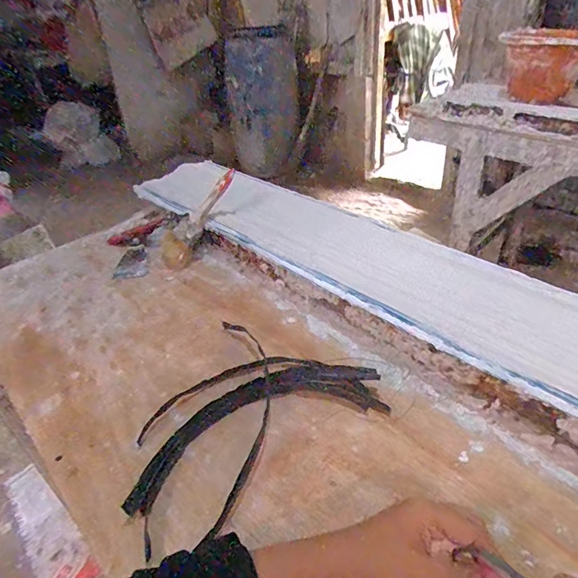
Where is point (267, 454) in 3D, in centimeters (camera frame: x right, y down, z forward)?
(-2.2, 17.5, 45.4)

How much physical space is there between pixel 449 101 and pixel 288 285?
3.306 feet

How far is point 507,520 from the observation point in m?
0.389

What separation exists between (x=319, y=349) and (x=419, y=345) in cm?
13.0

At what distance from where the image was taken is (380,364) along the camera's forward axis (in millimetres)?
545

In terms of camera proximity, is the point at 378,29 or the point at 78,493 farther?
the point at 378,29

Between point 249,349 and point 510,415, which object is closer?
point 510,415

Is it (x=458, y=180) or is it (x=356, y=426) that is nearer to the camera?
(x=356, y=426)

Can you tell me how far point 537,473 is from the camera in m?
0.421

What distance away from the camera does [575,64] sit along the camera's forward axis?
1.139 meters

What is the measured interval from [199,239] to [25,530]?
40.59 inches

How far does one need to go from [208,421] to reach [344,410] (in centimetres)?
15.6

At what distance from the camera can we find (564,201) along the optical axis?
209.2cm

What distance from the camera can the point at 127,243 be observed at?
81.5cm

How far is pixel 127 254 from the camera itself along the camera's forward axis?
0.786 m

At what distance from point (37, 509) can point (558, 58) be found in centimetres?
187.5

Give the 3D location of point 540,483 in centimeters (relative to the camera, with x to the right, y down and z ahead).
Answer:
(24.2, 18.7, 41.3)

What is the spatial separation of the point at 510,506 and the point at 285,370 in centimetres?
26.9

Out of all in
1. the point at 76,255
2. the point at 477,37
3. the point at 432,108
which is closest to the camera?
the point at 76,255

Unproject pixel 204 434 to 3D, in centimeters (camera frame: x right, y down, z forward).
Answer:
(-9.3, 16.0, 47.3)

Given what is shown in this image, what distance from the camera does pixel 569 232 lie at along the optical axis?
6.918 ft

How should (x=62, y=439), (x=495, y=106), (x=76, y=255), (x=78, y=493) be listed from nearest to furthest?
(x=78, y=493) < (x=62, y=439) < (x=76, y=255) < (x=495, y=106)

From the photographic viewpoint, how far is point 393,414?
1.603 feet
